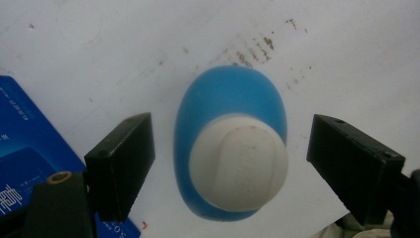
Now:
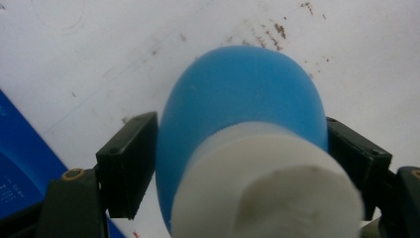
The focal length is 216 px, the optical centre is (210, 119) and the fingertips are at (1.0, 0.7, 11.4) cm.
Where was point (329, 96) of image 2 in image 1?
[312, 98]
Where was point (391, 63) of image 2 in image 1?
[365, 70]
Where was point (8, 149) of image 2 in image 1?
[38, 146]
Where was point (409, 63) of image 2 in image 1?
[380, 70]
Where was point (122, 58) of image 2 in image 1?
[133, 67]
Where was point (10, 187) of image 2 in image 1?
[42, 178]
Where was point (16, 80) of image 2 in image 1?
[41, 88]
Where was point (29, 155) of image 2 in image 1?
[54, 152]
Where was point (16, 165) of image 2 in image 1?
[45, 160]
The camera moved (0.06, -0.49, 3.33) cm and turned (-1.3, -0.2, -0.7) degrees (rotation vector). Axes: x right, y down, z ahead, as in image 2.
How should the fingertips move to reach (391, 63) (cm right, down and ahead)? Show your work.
Match in image 1: (365, 70)
Lens distortion: small
Without the rotation = (365, 70) rotated by (1.3, 0.2, 0.7) degrees = (368, 67)
Disparity in x = 368 - 391 = -23 px
Pixels from centre = 368 - 210 = 158 px
Depth = (focal length * move right - pixels from centre * move ahead) / disparity = (216 * 0.06 - 158 * 3.33) / (-23) = (12.96 - 526.14) / (-23) = -513.18 / (-23) = 22.3 cm
Right of the camera ~ 19.0 cm
Down from the camera ~ -5.8 cm
From the fingertips = (right, down, depth) - fingertips = (19.0, -5.8, 22.3) - (1.0, 0.7, 11.4) = (18.0, -6.5, 10.9) cm
Between the fingers? no
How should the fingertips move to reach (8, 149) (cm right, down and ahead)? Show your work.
Match in image 1: (38, 146)
Lens distortion: small
Without the rotation = (38, 146) rotated by (1.3, 0.2, 0.7) degrees = (39, 139)
Disparity in x = 39 - 8 = 31 px
Pixels from centre = 39 - 210 = -171 px
Depth = (focal length * move right - pixels from centre * move ahead) / disparity = (216 * 0.06 - (-171) * 3.33) / 31 = (12.96 - (-569.43)) / 31 = 582.39 / 31 = 18.8 cm
Right of the camera ~ -17.8 cm
Down from the camera ~ 2.6 cm
From the fingertips = (right, down, depth) - fingertips = (-17.8, 2.6, 18.8) - (1.0, 0.7, 11.4) = (-18.8, 1.9, 7.4) cm
Between the fingers? no
